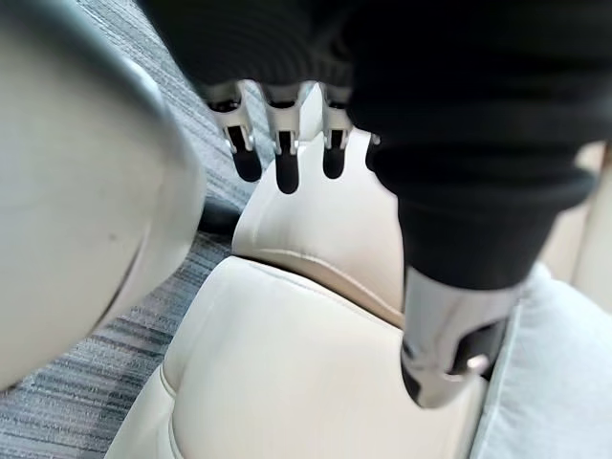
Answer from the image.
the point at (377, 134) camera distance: 63 mm.
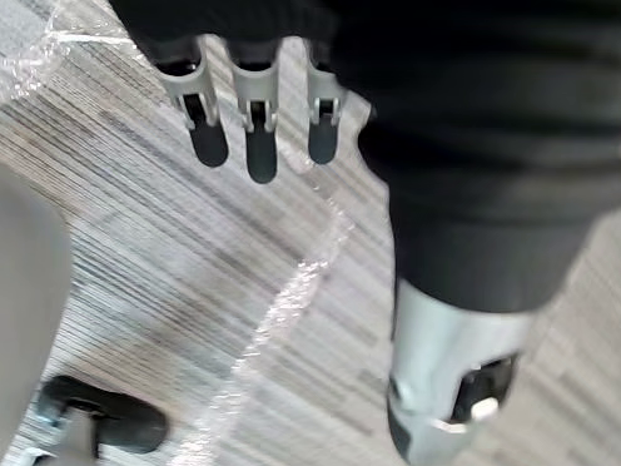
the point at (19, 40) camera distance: 456 mm.
